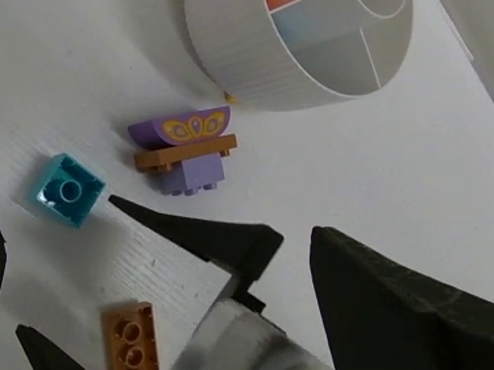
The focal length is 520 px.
How far to the side of the end effector does the purple lego at <194, 174> lie? Round it. 2 cm to the right
Report the distance the purple lego at <194, 174> lies ahead of the fingertips along the gripper's heading. Round it. 13 cm
How big is the gap between the gripper tips and the white divided dish at <244, 53>? Round it. 20 cm
Please estimate how far the small teal lego at <66, 188> lies ahead of the gripper tips along its pointing axis. Round it. 11 cm
I need to line up with the small teal lego at <66, 188>. How far sideways? Round it. 6 cm to the left
